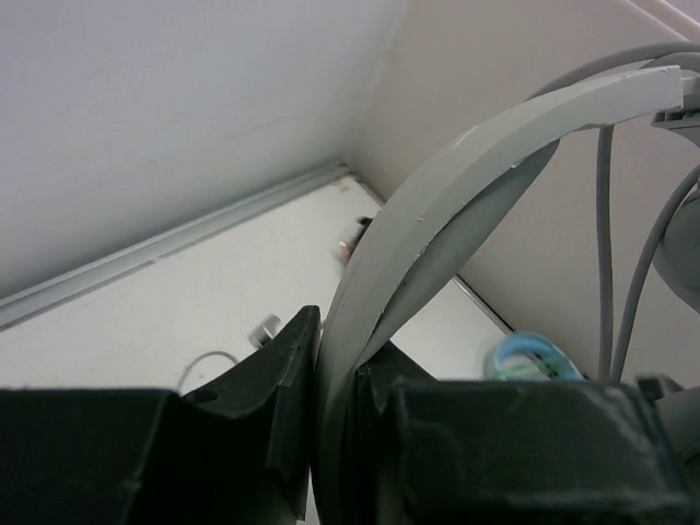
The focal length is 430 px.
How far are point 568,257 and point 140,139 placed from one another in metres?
0.765

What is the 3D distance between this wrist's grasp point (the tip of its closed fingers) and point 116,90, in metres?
0.527

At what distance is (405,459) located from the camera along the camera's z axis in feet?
0.105

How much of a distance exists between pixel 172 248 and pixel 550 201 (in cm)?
69.1

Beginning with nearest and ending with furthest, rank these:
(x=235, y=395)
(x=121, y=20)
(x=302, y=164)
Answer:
(x=235, y=395) < (x=121, y=20) < (x=302, y=164)

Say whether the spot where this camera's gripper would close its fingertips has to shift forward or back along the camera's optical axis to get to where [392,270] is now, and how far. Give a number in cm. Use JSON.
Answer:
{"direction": "back", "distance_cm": 5.7}

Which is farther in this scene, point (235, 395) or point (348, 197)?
point (348, 197)

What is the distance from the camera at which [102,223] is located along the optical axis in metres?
0.662

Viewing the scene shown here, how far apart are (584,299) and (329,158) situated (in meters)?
0.629

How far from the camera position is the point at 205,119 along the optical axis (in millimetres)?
658

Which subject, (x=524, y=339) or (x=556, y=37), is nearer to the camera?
(x=556, y=37)

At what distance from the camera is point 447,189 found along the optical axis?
0.090 m

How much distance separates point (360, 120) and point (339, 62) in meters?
0.213

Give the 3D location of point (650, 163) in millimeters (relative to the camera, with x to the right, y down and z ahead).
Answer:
(457, -161, 649)

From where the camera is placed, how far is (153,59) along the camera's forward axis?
52.8 centimetres

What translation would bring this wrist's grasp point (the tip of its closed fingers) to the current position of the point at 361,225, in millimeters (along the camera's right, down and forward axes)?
(24, -107, 772)

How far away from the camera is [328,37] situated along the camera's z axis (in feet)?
2.347

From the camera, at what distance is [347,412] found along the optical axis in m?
0.097

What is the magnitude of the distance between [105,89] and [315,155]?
50.0 centimetres

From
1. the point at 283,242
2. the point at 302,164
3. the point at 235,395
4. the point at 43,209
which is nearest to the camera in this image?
the point at 235,395

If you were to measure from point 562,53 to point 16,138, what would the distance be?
76.0 cm

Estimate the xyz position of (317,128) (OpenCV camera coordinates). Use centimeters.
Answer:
(-7.4, -29.2, 89.2)

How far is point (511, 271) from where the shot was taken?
916 millimetres

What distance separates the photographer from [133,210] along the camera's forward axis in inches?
27.14

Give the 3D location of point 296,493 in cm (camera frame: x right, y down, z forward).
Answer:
(-1.2, 4.7, 8.8)

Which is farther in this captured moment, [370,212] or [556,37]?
[370,212]

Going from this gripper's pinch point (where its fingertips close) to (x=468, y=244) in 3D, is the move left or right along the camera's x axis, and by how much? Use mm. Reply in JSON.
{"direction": "right", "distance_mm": 34}
